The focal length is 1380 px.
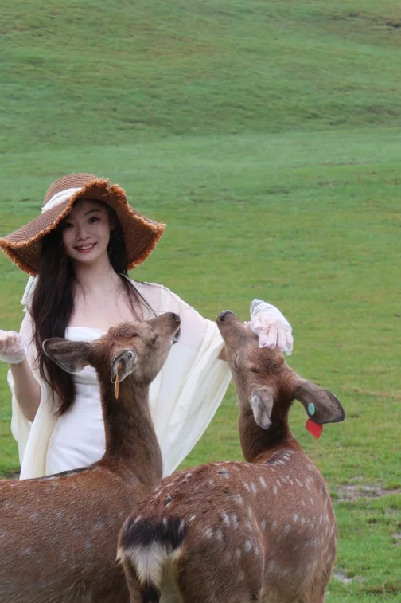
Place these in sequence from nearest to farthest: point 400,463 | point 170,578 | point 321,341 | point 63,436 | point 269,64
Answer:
point 170,578, point 63,436, point 400,463, point 321,341, point 269,64

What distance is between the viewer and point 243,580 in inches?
205

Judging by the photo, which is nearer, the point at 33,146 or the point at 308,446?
the point at 308,446

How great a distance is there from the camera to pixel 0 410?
1354 cm

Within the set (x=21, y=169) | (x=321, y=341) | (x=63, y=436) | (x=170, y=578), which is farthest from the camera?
(x=21, y=169)

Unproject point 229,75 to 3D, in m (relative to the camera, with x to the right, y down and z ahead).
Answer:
(0.83, -6.51, 39.88)

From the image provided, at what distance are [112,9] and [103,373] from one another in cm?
4049

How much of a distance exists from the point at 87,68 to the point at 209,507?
35.1 m

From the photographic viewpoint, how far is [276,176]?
2759 cm

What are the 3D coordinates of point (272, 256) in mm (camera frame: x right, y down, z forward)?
(1118, -709, 21688)

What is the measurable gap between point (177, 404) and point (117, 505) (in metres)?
1.03

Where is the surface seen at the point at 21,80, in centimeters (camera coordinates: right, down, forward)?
(-492, -610, 3782)

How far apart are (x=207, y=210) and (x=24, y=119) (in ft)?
36.4

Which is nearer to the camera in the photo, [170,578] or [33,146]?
[170,578]

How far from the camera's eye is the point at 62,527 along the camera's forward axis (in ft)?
17.9

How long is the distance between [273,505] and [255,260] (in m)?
16.0

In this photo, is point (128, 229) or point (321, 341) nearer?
point (128, 229)

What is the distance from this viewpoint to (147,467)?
19.1 feet

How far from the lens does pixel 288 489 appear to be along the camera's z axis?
5.59m

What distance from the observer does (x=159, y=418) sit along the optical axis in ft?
21.3

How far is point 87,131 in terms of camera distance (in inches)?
1336

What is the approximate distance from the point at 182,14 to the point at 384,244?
2466cm

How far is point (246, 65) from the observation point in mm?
40909
